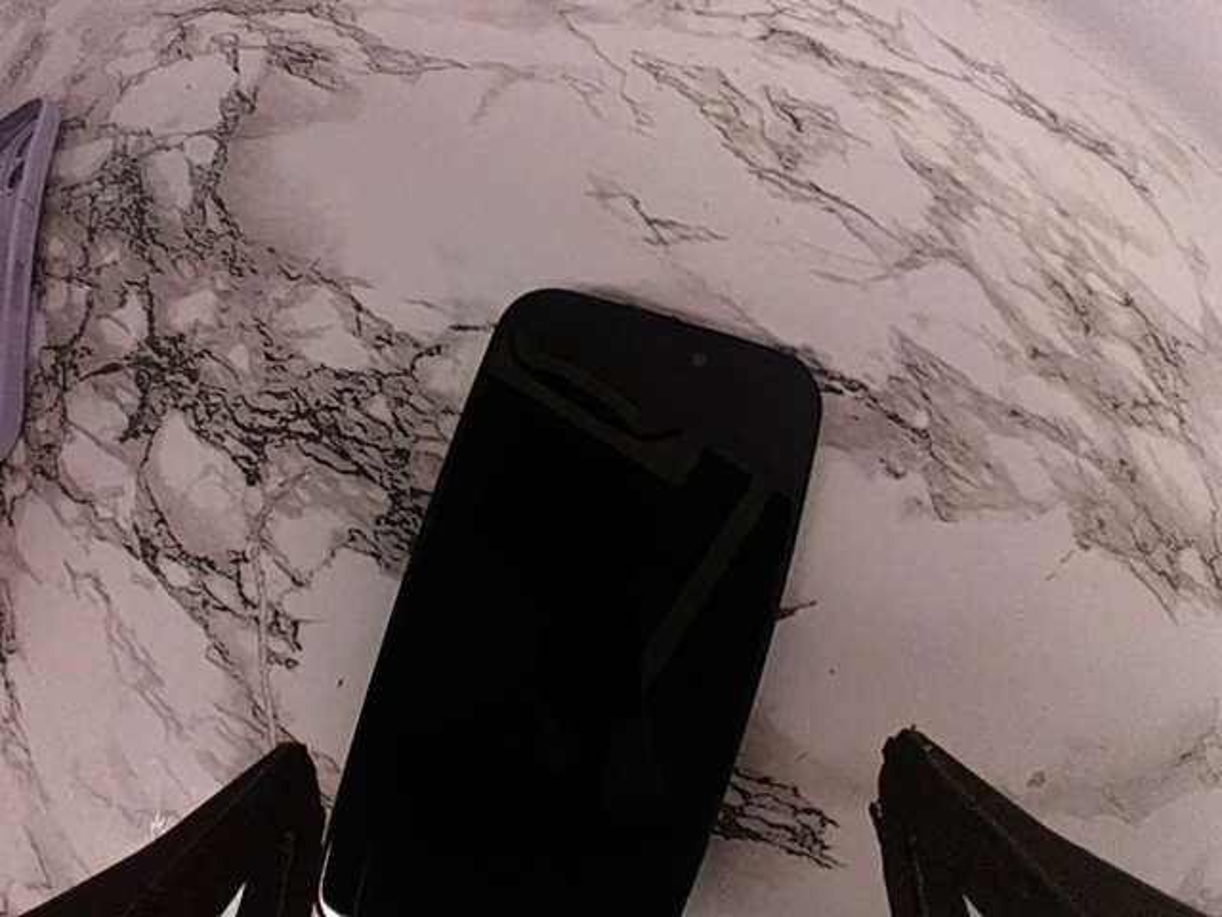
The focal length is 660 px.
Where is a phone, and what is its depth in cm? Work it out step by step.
Location: (592, 612)
Edge pixels: (402, 583), (753, 700)
Size in the image = sqrt((753 - 402)^2 + (700 - 583)^2) = 370 px
Physical size ≈ 7.2 cm
Depth = focal length * physical size / size in the image = 660 * 7.2 / 370 = 12.8 cm
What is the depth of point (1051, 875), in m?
0.051
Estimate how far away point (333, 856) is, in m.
0.107
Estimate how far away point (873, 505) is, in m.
0.138
